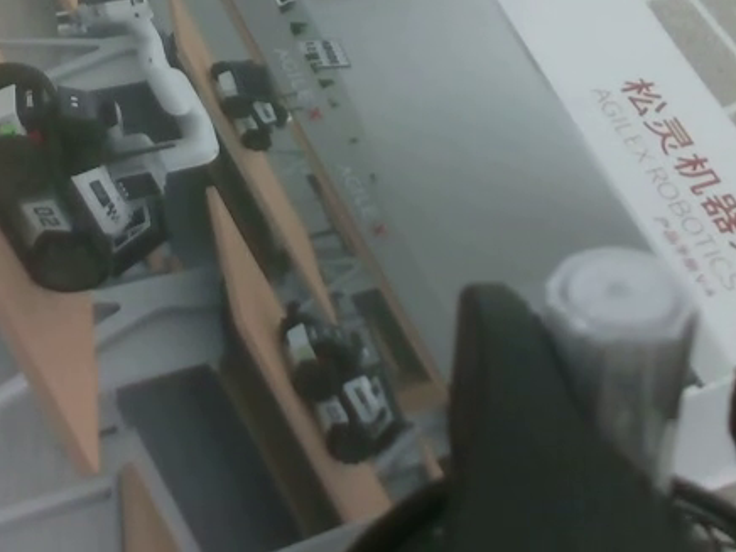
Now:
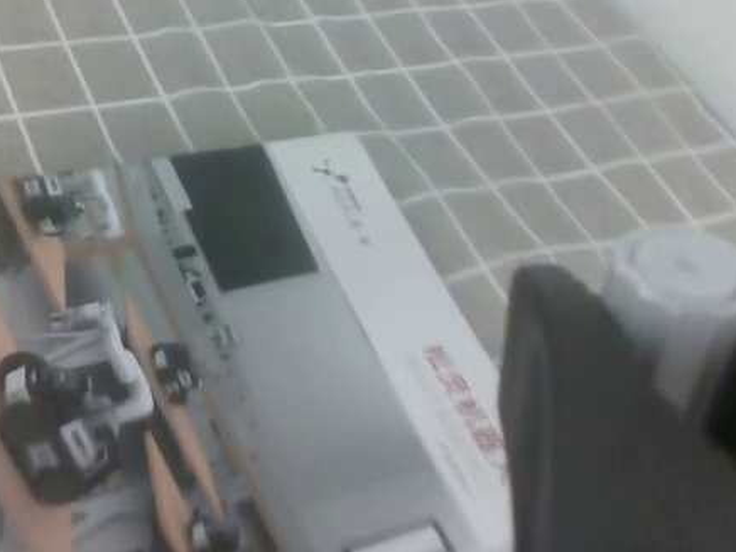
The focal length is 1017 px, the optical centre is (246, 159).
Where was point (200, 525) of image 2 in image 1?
[299, 328]
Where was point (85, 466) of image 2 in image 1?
[114, 235]
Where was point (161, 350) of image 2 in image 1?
[227, 71]
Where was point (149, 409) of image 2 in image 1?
[212, 155]
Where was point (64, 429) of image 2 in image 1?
[80, 179]
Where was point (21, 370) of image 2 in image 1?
[9, 90]
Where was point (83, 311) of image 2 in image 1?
[106, 10]
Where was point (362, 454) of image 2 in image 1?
[541, 229]
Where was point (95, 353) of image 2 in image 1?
[126, 71]
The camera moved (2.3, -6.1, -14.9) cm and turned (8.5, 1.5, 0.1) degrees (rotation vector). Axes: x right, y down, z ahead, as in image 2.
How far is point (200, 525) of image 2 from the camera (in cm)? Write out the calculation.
In image 1: (299, 328)
Lens distortion: small
Without the rotation = (299, 328) rotated by (-8.5, -1.5, -0.1) degrees = (274, 488)
Disparity in x = 274 − 200 = 74 px
Pixels from centre = 274 − 246 = 28 px
Depth = (focal length × move right − pixels from centre × move ahead) ÷ disparity = (1017 × 2.3 − 28 × (-14.9)) ÷ 74 = (2339.1 − (-417.2)) ÷ 74 = 2756.3 ÷ 74 = 37.2 cm
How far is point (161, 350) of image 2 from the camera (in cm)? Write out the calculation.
In image 1: (227, 71)
Lens distortion: small
Without the rotation = (227, 71) rotated by (-8.5, -1.5, -0.1) degrees = (200, 222)
Disparity in y = 222 − 350 = -128 px
Pixels from centre = 222 − 159 = 63 px
Depth = (focal length × move down − pixels from centre × move ahead) ÷ disparity = (1017 × (-6.1) − 63 × (-14.9)) ÷ (-128) = (-6203.7 − (-938.7)) ÷ (-128) = -5265 ÷ (-128) = 41.1 cm
